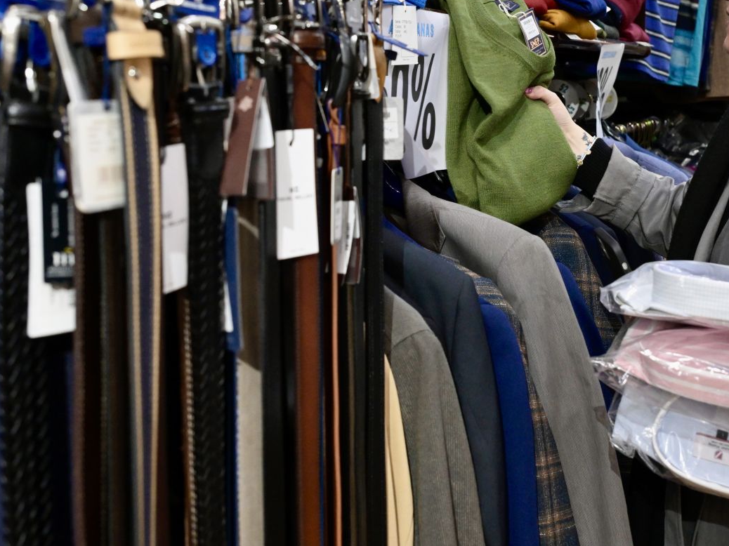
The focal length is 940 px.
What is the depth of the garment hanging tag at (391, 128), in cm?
112.9
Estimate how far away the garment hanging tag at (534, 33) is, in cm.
165.6
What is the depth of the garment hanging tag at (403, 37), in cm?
134.3
